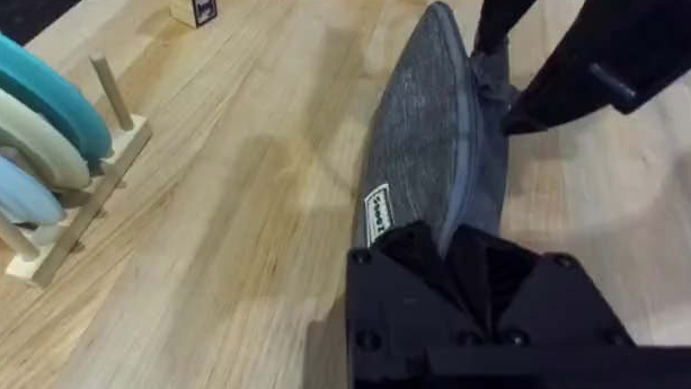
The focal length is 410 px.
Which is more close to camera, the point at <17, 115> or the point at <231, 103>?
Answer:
The point at <17, 115>.
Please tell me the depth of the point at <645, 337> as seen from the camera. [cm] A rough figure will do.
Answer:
26 cm.
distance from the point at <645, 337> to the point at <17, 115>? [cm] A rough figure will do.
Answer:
36 cm.
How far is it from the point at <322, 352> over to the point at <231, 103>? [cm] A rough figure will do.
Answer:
21 cm.
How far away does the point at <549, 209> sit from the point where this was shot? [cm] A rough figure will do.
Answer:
31 cm.
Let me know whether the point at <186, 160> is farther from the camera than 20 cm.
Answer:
Yes.
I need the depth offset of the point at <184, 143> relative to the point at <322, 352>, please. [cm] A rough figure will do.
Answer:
7 cm.
